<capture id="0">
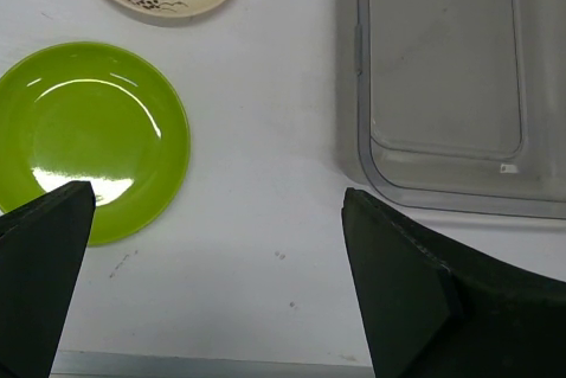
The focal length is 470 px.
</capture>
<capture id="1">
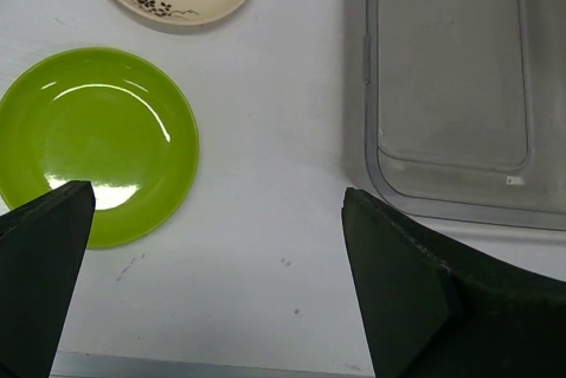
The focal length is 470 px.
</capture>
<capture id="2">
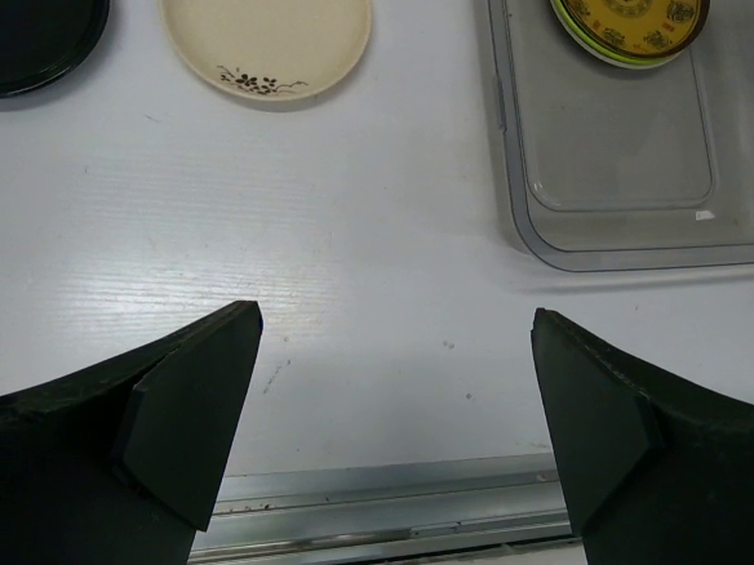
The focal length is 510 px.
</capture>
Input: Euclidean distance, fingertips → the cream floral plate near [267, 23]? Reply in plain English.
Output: The separation between the fingertips and the cream floral plate near [267, 23] measures 31.8 cm.
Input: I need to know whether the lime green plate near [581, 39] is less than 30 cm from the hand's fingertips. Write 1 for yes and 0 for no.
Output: 0
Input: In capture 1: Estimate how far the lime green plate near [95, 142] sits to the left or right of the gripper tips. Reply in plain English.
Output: The lateral offset of the lime green plate near [95, 142] from the gripper fingertips is 10.1 cm left.
